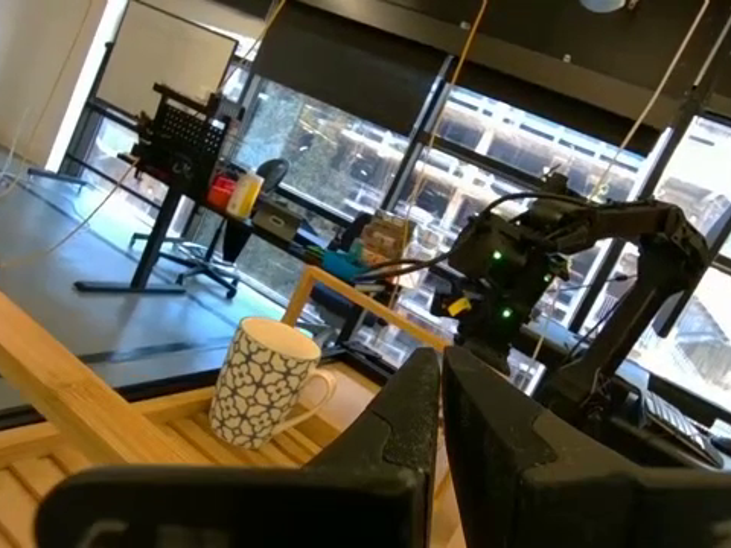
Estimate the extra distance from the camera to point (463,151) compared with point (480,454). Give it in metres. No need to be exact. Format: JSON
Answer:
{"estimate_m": 3.2}
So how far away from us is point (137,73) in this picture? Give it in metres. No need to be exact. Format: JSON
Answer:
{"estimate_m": 3.8}
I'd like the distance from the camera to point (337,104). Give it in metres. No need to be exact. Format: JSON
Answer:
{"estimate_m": 3.5}
